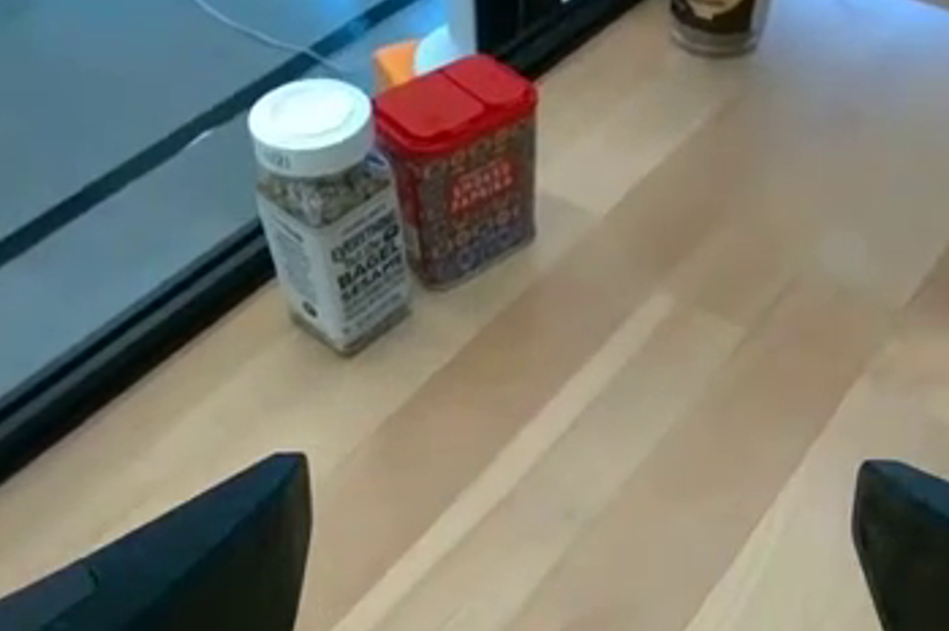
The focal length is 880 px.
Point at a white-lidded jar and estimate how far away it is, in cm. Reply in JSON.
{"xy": [324, 183], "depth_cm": 32.0}
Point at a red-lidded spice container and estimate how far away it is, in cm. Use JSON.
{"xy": [458, 115], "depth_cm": 35.9}
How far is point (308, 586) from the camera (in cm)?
31.3
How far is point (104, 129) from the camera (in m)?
2.003
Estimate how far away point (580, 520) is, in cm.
32.6
